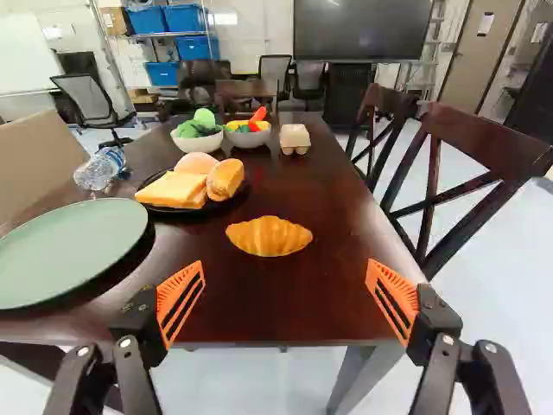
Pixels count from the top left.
From where this photo was taken, how far away is the spot at <467, 46>? Tell me briefly.
=> 3.33m from the camera.
What's the as-the-crow-flies distance from the spot at <333, 42> to the spot at <467, 46>? Tell me briefly.
=> Best guess: 2.59m.
Camera-to-spot at <343, 134> range? Tell me briefly.
=> 3.19m, roughly.
What distance separates the spot at <333, 42> from the camera? Tell me briefly.
=> I'd estimate 2.71m.
